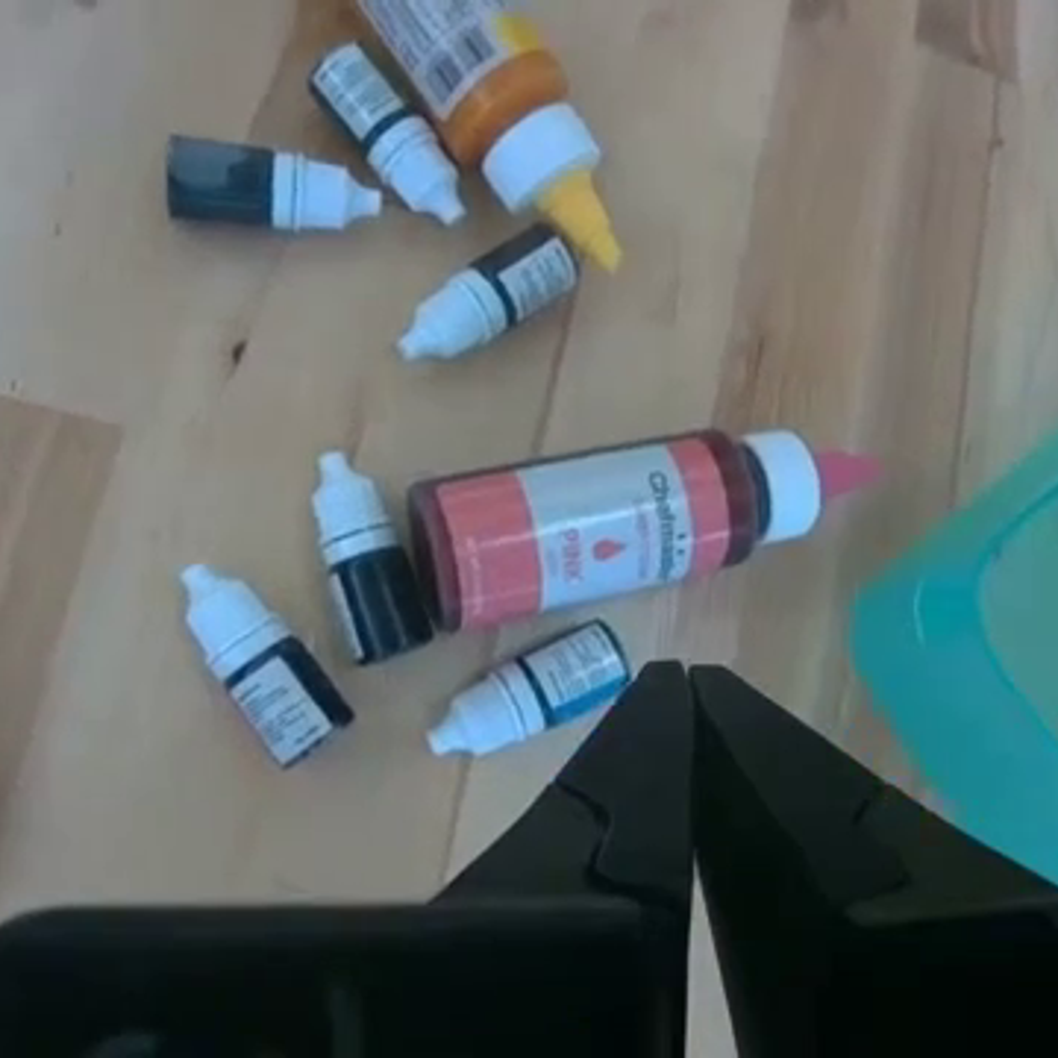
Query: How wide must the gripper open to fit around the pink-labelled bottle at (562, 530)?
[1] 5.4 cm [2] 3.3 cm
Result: [2] 3.3 cm
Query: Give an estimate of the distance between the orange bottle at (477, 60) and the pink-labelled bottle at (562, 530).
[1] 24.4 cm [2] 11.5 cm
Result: [2] 11.5 cm
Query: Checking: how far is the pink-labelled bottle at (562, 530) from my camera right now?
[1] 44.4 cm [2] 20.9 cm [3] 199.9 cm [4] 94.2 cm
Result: [2] 20.9 cm
